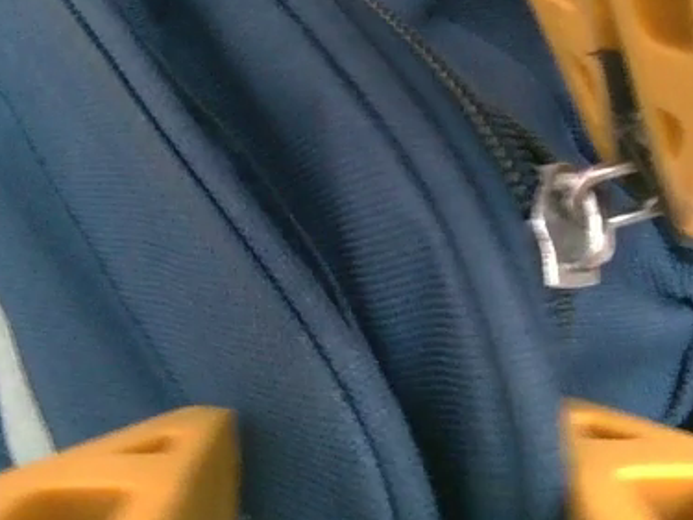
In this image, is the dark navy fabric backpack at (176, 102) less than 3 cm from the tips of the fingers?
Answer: no
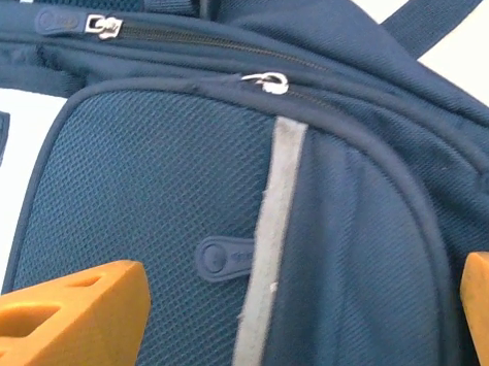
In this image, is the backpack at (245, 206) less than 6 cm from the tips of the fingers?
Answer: yes
